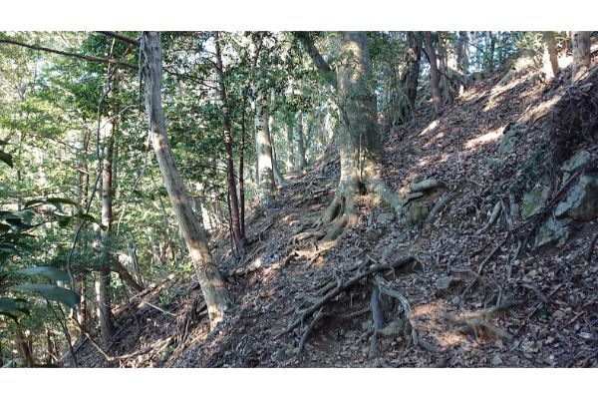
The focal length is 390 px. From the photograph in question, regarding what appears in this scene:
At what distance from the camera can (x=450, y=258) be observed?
4.11 m

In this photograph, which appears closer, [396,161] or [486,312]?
[486,312]

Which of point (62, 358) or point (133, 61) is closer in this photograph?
point (133, 61)

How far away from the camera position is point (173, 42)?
636 cm

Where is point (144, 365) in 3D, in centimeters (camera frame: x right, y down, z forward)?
(-239, 256, 608)

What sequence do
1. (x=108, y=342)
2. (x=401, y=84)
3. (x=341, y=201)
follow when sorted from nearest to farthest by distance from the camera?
(x=341, y=201)
(x=108, y=342)
(x=401, y=84)

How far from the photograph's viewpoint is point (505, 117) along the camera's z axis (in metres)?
6.61

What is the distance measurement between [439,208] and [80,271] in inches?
248

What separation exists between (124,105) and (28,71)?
7104mm

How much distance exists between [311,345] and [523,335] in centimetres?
192

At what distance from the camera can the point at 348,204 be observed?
606cm

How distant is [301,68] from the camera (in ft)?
21.6

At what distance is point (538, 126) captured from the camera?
15.9 ft

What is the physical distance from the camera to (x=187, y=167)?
7.19 m

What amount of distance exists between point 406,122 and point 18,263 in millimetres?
8495

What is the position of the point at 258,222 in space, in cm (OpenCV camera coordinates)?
(-91, 53, 888)

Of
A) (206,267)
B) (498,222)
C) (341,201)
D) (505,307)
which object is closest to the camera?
(505,307)

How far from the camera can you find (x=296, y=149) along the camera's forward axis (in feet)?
79.2

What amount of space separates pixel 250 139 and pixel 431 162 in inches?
200

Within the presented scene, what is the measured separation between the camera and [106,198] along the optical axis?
24.8 ft

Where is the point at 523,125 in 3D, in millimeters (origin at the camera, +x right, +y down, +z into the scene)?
(2997, -990, 5246)

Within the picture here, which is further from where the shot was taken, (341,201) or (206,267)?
(341,201)

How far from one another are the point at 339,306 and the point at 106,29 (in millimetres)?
3332
